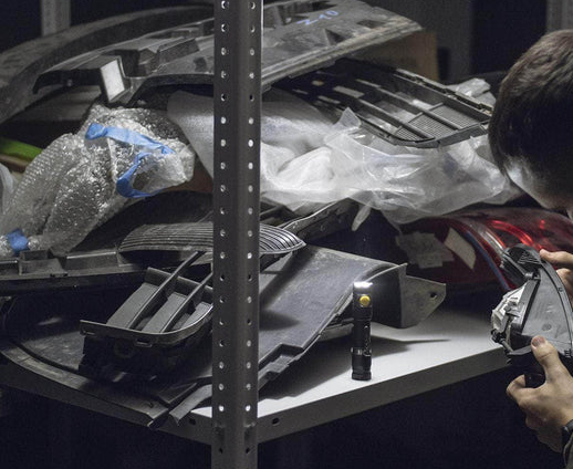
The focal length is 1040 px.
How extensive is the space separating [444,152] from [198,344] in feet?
2.03

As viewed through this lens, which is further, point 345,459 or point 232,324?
point 345,459

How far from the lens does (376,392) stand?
1.50m

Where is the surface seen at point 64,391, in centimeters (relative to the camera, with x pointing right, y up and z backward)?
(-31, -22, -148)

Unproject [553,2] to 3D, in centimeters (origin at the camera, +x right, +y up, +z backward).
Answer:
(70, 61, -272)

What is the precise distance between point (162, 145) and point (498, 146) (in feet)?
2.20

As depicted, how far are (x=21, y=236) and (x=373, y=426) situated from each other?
3.30ft

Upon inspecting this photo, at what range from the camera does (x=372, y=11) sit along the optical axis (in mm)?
2138

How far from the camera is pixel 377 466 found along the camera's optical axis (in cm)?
235

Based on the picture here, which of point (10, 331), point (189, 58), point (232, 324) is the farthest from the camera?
point (189, 58)

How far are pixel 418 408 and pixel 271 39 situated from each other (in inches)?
36.8

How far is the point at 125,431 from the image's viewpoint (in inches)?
95.0

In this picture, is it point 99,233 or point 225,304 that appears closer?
point 225,304

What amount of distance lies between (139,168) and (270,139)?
10.5 inches

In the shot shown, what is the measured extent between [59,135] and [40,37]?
48 centimetres

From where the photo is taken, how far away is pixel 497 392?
2409mm

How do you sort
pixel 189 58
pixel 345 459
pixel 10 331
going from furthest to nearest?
pixel 345 459, pixel 189 58, pixel 10 331

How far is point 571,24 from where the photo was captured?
8.90 ft

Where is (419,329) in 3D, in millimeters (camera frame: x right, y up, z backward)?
(233, -165, -1816)

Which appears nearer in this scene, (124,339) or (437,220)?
(124,339)

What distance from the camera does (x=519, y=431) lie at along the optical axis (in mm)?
2389

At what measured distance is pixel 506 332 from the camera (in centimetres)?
147

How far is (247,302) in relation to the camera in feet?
4.29
